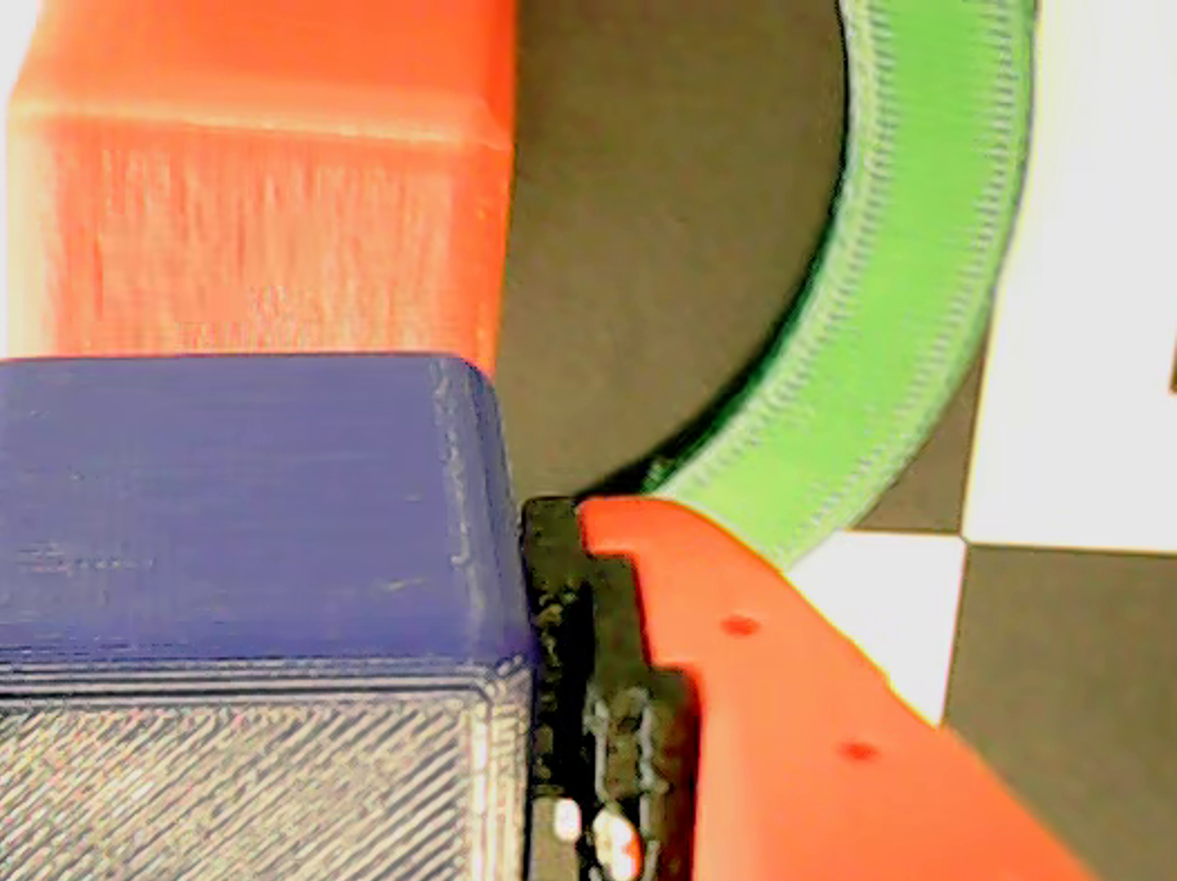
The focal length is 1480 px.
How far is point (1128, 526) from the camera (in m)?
0.106
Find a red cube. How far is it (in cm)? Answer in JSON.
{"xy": [262, 180], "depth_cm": 8.5}
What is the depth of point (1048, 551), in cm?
10.7
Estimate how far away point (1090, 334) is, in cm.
10.0
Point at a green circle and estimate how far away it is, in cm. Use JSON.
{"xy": [909, 291], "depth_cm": 9.8}
